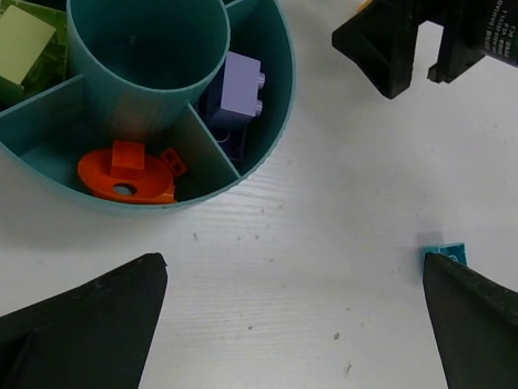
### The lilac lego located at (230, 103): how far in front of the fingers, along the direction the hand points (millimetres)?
104 mm.

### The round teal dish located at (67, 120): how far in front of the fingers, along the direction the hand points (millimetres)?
96 mm.

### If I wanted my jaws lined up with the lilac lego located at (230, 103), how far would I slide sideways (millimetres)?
Left 34 mm.

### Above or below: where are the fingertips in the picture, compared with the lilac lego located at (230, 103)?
Below.

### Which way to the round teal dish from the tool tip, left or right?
Left.

